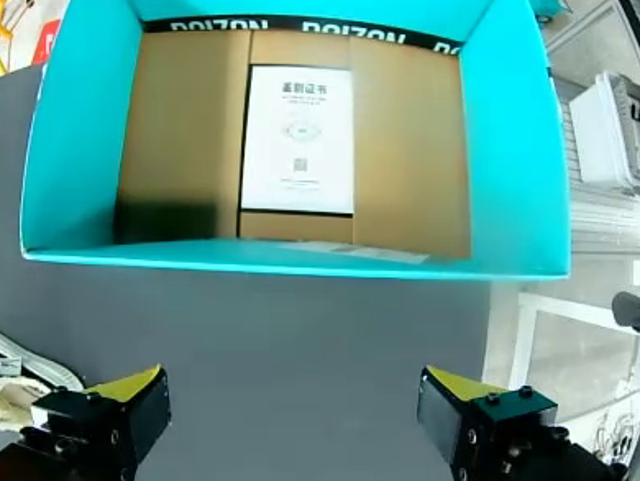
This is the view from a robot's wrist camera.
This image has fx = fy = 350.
> What distance is the spot at (340, 421) from the camera at (inches)? Round it. Say it as you would aloud.
Fourteen inches.
> Relative to the camera, is the spot at (228, 355) farther off than the spot at (59, 104)? True or false?
True.
> How far off is the paper slip seen at (299, 140) from whoever took this picture (inches)? Round it. Say it as you would aloud.
Fourteen inches.
> Can you tell how far the spot at (391, 125) is from the camera (inches)? Round it. Say it as you would aloud.
Fourteen inches.
